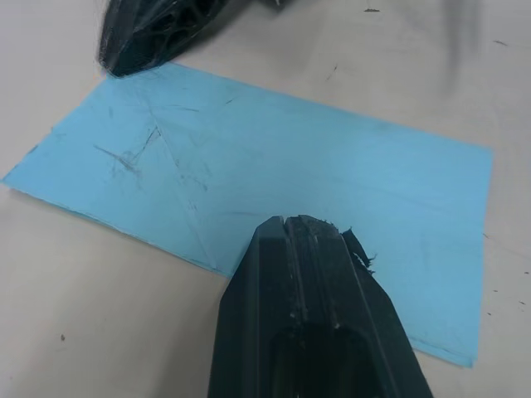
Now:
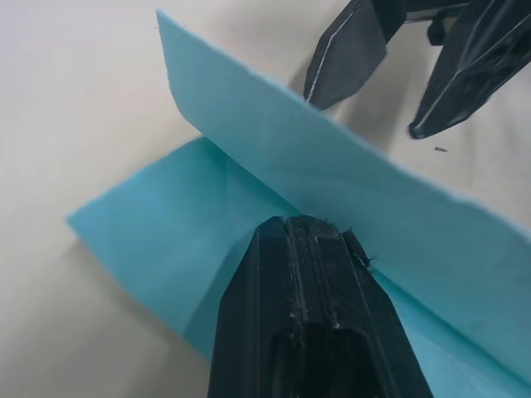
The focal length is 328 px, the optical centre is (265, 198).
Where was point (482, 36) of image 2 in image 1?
out of view
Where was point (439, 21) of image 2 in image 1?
out of view
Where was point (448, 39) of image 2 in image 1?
out of view
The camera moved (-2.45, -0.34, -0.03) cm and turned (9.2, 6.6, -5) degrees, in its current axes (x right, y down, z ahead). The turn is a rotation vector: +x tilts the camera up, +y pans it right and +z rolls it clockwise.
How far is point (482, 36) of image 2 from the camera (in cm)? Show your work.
Same point in image 1: out of view, so can't triangulate
Estimated depth ≈ 8.9 cm
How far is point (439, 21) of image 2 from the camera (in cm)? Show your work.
Same point in image 1: out of view, so can't triangulate
Estimated depth ≈ 12.9 cm
